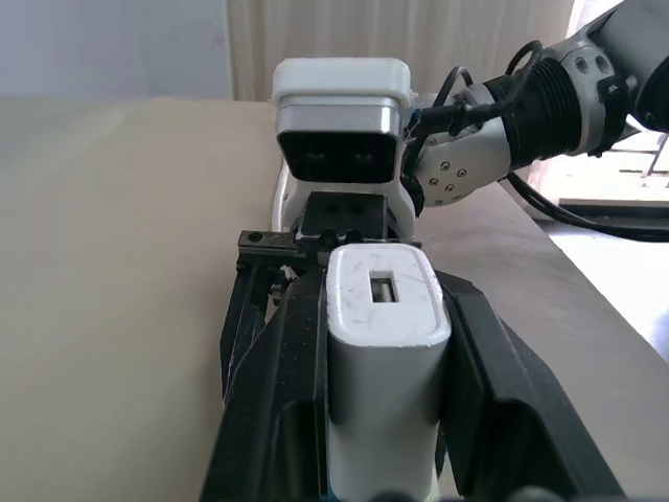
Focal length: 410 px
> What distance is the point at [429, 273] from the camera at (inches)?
3.4
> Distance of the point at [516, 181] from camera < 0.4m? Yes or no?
yes
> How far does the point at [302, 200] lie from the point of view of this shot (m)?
0.188
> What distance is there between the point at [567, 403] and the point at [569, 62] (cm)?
23.1
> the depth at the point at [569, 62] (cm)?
22.8
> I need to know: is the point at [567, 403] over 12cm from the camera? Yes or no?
no
